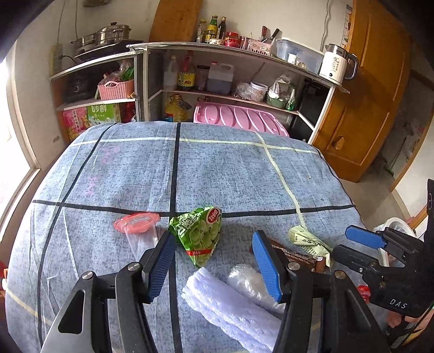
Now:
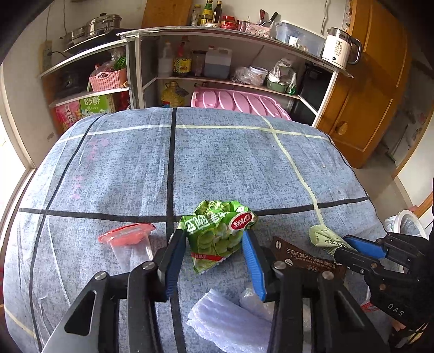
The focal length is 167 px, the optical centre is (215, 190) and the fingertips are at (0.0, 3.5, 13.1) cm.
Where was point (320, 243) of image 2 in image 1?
[298, 241]
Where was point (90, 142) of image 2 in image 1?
[103, 148]
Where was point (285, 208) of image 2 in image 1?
[269, 211]
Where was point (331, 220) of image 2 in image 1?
[313, 223]
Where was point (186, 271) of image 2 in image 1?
[183, 256]
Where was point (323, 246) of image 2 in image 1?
[300, 245]
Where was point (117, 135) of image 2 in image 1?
[128, 144]
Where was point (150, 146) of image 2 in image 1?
[157, 155]
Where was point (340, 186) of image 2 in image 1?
[323, 194]
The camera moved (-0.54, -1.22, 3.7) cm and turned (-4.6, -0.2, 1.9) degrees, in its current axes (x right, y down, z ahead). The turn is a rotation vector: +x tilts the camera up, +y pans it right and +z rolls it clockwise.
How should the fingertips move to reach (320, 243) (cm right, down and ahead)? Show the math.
Match in image 1: (298, 241)
Lens distortion: too large to triangulate
Depth by eye ≈ 13.7 cm
Right of the camera ≈ 10.6 cm
Down from the camera ≈ 5.3 cm
From the fingertips = (right, down, depth) - fingertips = (10.6, 5.3, 13.7) - (0.0, 3.5, 13.1) = (10.6, 1.8, 0.6) cm
Would closing now pinch that exact spot? no
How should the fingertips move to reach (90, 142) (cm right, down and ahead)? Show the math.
Match in image 1: (103, 148)
Lens distortion: too large to triangulate
Depth by eye ≈ 20.4 cm
Right of the camera ≈ -19.9 cm
Down from the camera ≈ -7.7 cm
From the fingertips = (right, down, depth) - fingertips = (-19.9, -7.7, 20.4) - (0.0, 3.5, 13.1) = (-19.9, -11.2, 7.3) cm
Would closing now pinch that exact spot? no
